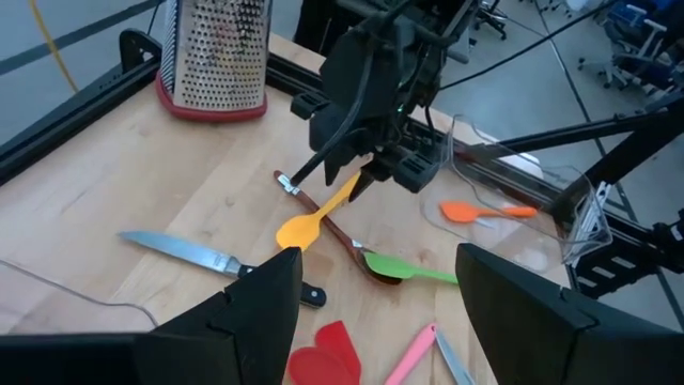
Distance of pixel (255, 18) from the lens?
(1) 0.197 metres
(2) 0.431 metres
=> 2
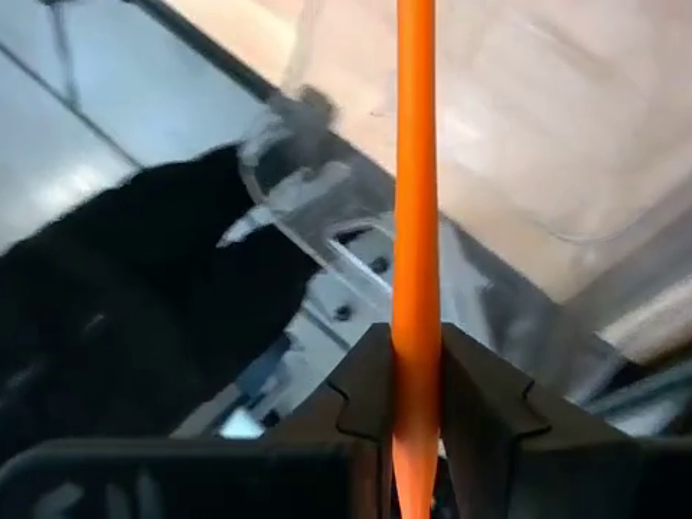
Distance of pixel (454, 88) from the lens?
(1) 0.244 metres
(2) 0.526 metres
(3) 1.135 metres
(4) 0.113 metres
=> 1
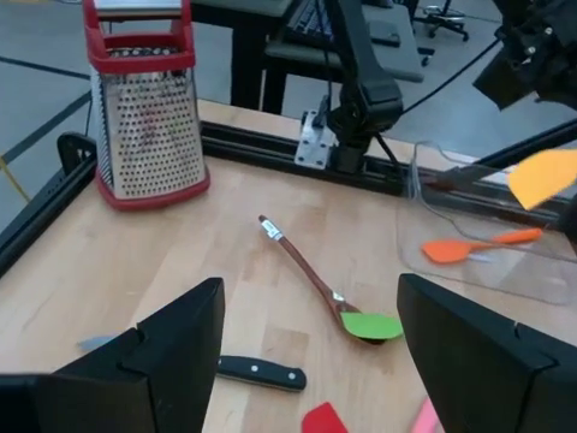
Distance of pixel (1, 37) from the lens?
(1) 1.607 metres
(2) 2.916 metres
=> 2
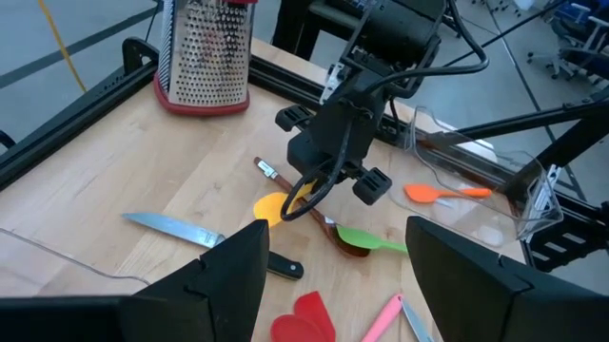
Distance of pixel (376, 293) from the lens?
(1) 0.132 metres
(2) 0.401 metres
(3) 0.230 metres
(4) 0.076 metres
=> 2
